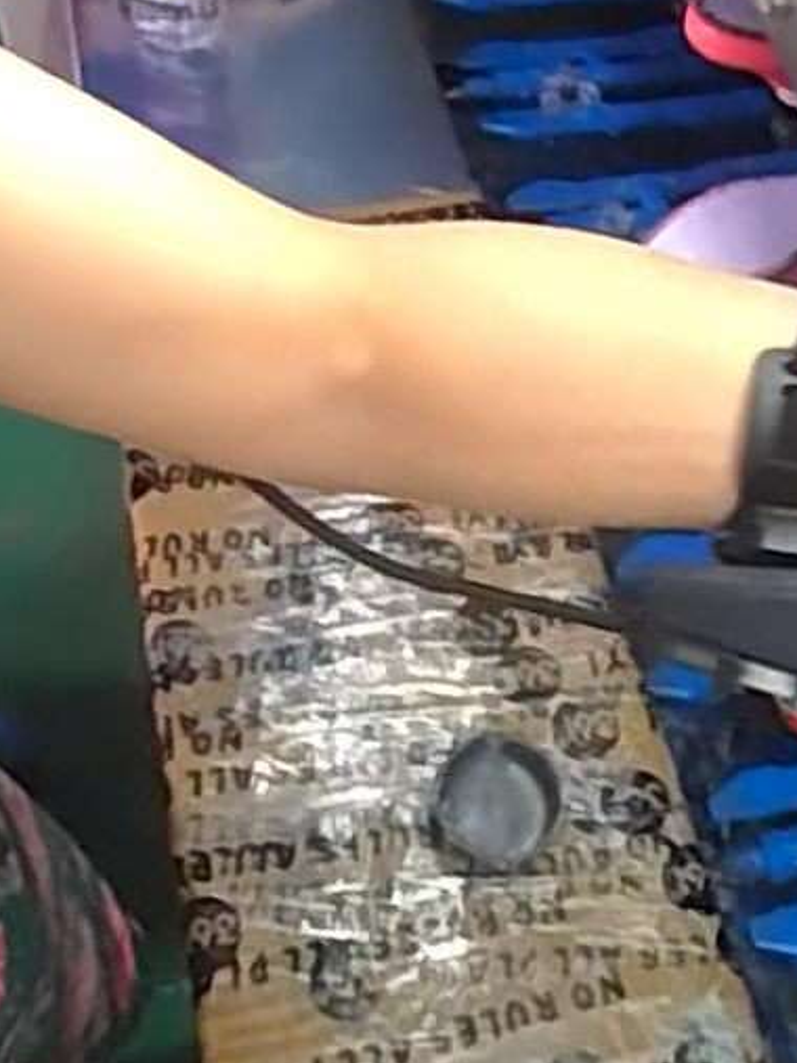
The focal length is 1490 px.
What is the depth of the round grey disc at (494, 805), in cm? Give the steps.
Endpoints: (491, 734), (491, 877)
Real size ≈ 6.8 cm
Size in pixels = 877 - 734 = 143 px
Depth = focal length · real size / size in pixels = 1490 · 6.8 / 143 = 70.9 cm
